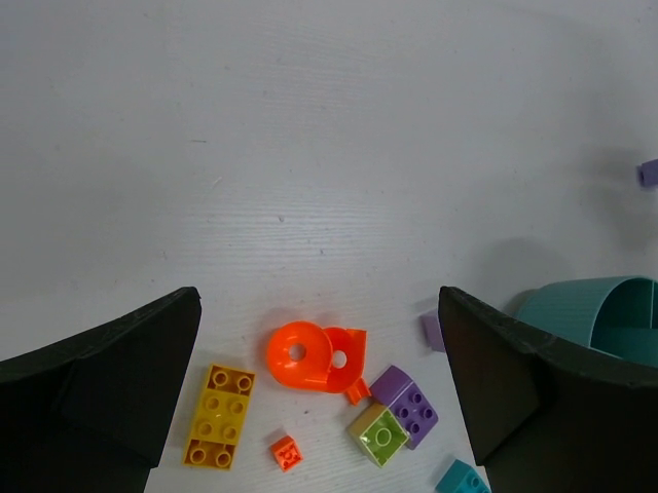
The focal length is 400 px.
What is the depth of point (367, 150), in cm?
34.9
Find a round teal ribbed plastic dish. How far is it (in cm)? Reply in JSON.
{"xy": [615, 323], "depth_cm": 34.8}
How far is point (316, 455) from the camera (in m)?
0.299
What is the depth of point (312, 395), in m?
0.303
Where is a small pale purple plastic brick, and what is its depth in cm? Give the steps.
Pixel: (394, 389)
Opposite edges: (382, 374), (425, 434)
Apparent size = sqrt((425 - 382)^2 + (434 - 374)^2) = 74 px
True size: about 5.8 cm
Distance = focal length * true size / apparent size = 400 * 5.8 / 74 = 31.4 cm
